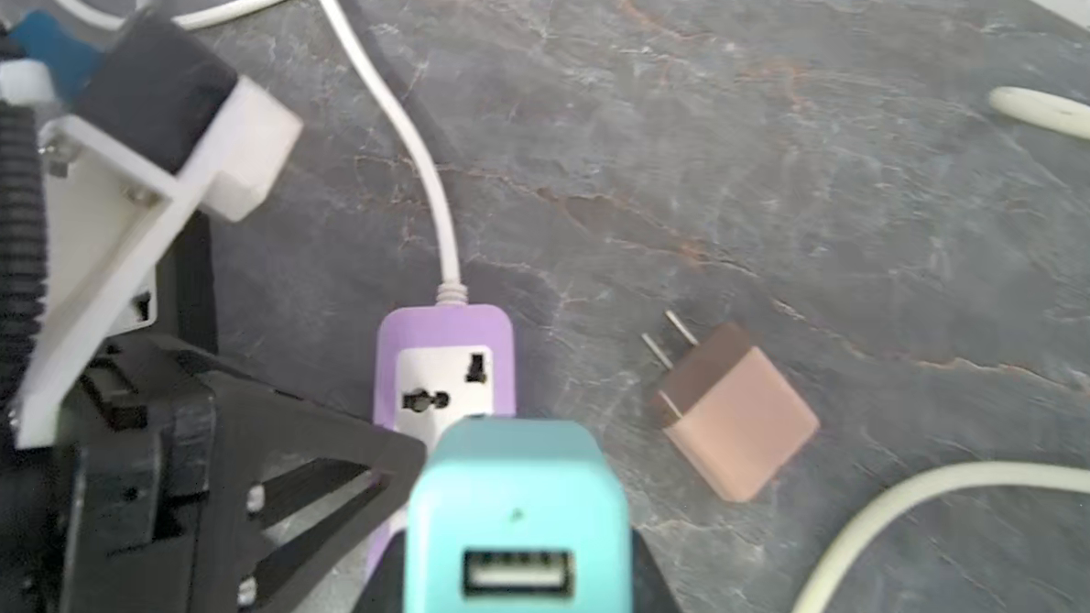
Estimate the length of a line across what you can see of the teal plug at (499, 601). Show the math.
True size ≈ 2.5 cm
Endpoints: (404, 601), (632, 601)
Size in pixels = 632 − 404 = 228 px
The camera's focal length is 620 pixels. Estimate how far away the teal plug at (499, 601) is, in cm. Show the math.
Distance = focal length × true size ÷ size in pixels = 620 × 2.5 ÷ 228 = 6.8 cm
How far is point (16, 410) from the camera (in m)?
0.13
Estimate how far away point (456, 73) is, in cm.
30.0
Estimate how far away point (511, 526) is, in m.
0.07
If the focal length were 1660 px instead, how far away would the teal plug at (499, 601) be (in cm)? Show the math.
Distance = focal length × true size ÷ size in pixels = 1660 × 2.5 ÷ 228 = 18.2 cm
